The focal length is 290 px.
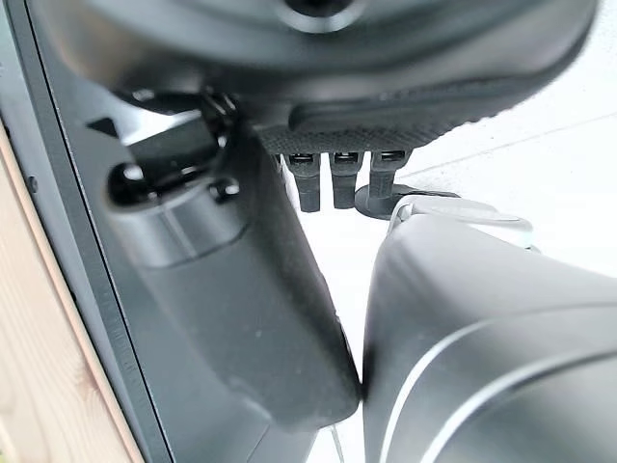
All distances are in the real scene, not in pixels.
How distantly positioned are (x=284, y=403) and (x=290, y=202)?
65mm

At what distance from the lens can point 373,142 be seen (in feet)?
0.258

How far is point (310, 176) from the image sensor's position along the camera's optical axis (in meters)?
0.142

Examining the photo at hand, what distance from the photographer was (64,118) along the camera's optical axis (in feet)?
0.984

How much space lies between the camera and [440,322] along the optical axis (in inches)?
3.16

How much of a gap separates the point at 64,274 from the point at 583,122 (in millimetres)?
756

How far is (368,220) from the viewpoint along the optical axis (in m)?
0.594

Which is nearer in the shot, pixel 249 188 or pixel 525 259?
pixel 249 188

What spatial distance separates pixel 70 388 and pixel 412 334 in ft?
1.008

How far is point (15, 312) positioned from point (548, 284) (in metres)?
0.343

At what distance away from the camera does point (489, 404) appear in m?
0.061

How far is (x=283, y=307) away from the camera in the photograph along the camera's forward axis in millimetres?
76

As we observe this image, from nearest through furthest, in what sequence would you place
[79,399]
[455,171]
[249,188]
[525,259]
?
1. [249,188]
2. [525,259]
3. [79,399]
4. [455,171]

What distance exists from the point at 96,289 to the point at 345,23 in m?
0.330

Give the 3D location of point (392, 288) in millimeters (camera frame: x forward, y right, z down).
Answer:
(99, 29, 17)

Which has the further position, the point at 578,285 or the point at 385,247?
the point at 385,247

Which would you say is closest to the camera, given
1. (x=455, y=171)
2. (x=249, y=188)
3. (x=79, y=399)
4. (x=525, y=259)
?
(x=249, y=188)

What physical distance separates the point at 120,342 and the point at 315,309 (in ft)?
0.966

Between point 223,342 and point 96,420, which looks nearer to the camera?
point 223,342

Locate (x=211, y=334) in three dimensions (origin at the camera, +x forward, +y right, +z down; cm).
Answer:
(7.6, -2.5, 2.5)

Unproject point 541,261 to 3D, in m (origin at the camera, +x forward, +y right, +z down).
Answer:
(0.096, 0.077, 0.008)

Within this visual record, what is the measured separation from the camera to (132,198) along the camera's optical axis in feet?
0.204

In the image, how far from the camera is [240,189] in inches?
2.44
